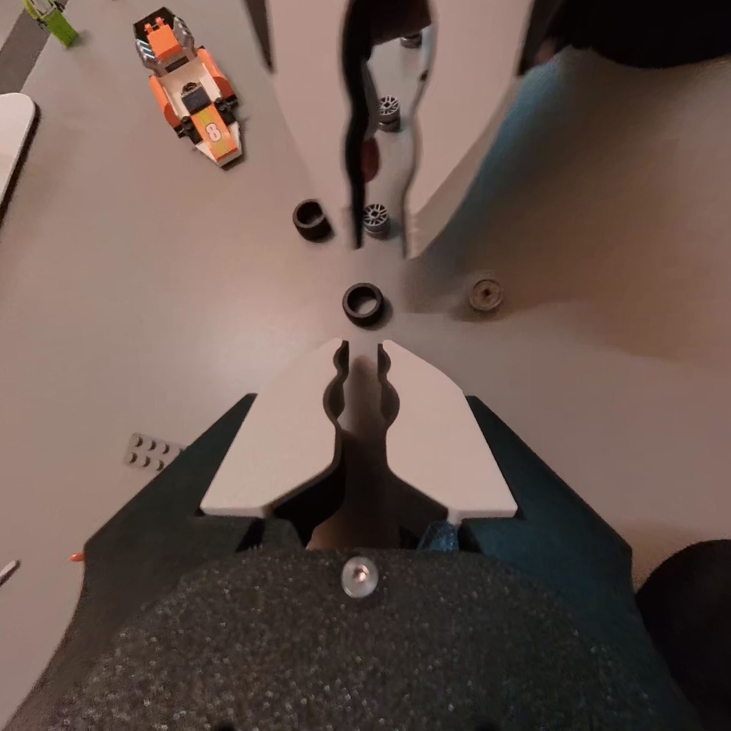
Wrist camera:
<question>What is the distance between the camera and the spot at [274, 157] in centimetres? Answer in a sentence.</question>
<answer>In camera coordinates, the spot at [274, 157] has a depth of 19.5 centimeters.</answer>
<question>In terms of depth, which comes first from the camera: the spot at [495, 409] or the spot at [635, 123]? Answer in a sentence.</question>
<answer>Measured from the camera, the closer of the spot at [495, 409] and the spot at [635, 123] is the spot at [495, 409].</answer>
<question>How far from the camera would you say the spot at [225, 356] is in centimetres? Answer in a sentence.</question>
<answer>The spot at [225, 356] lies at roughly 16.5 centimeters from the camera.</answer>
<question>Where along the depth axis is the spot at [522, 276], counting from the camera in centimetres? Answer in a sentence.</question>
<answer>From the lens, the spot at [522, 276] is about 15.2 centimeters away.</answer>
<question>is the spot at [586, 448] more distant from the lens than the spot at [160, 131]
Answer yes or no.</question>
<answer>no</answer>
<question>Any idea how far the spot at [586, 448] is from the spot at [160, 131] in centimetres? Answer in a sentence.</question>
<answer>Taking depth into account, the spot at [586, 448] and the spot at [160, 131] are 32.1 centimeters apart.</answer>
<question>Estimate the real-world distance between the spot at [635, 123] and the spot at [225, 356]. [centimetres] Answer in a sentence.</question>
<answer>A string stretched from the spot at [635, 123] to the spot at [225, 356] would measure 25.2 centimeters.</answer>
